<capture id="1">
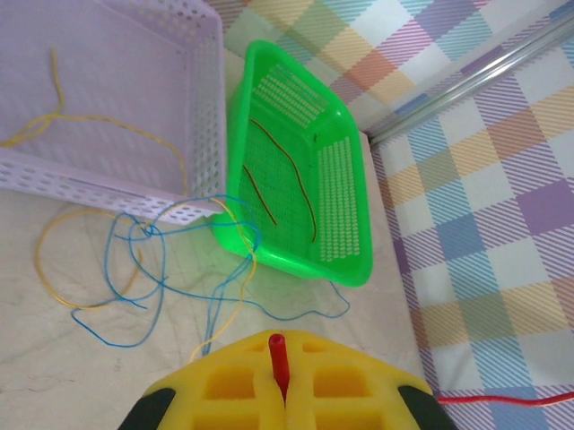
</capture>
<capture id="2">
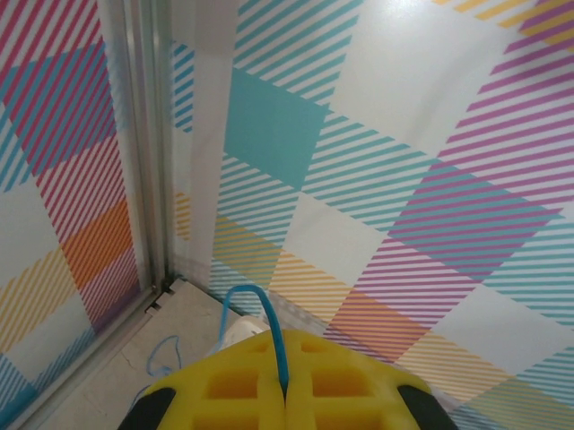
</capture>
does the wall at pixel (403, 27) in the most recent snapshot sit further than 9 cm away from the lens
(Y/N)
Y

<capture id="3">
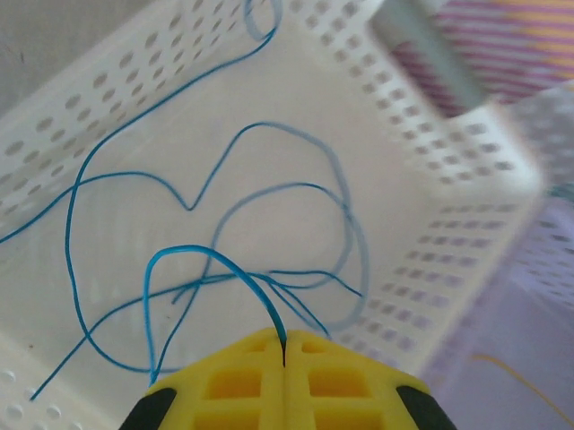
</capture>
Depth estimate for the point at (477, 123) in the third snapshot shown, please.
Roughly 20.5 cm.

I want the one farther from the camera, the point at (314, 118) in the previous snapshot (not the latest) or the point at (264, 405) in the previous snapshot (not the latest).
I think the point at (314, 118) in the previous snapshot (not the latest).

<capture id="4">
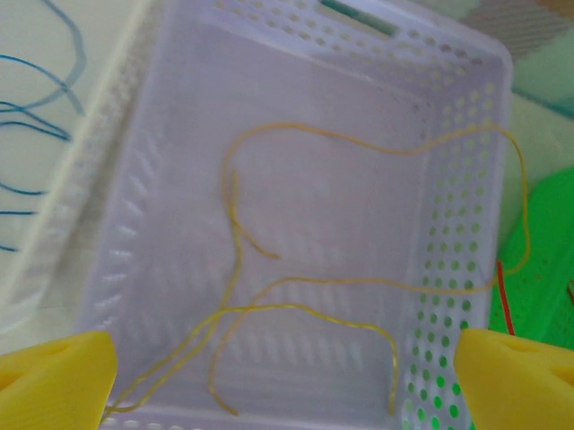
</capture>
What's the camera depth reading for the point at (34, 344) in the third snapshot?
That's 19.9 cm.

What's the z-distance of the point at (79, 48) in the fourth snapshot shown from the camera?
The camera is 25.9 cm from the point at (79, 48) in the fourth snapshot shown.

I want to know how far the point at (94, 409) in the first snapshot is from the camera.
About 31.2 cm from the camera.

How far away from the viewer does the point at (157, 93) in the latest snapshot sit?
21.9 cm.

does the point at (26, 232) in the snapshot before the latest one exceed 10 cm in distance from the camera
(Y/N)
Y

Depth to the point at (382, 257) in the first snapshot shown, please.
Its depth is about 75.9 cm.

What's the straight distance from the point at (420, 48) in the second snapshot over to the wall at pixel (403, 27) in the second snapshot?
Approximately 1.6 cm.

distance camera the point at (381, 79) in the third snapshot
It's about 23.1 cm away.

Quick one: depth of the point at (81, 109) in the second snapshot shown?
Depth: 29.0 cm.

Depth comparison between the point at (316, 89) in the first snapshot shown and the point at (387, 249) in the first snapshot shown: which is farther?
The point at (387, 249) in the first snapshot shown is farther.

